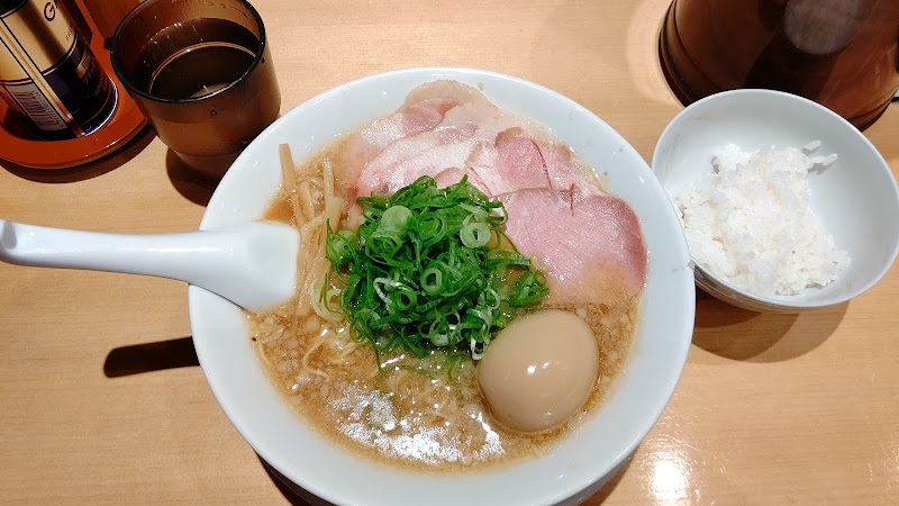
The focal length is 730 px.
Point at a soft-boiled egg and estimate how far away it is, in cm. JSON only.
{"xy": [539, 370], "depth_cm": 27.8}
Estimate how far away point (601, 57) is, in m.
0.424
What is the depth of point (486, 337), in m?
0.294
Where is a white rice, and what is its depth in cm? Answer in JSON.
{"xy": [759, 220], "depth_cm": 34.0}
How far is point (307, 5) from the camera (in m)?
0.440
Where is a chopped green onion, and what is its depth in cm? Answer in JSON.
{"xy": [430, 271], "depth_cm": 28.8}
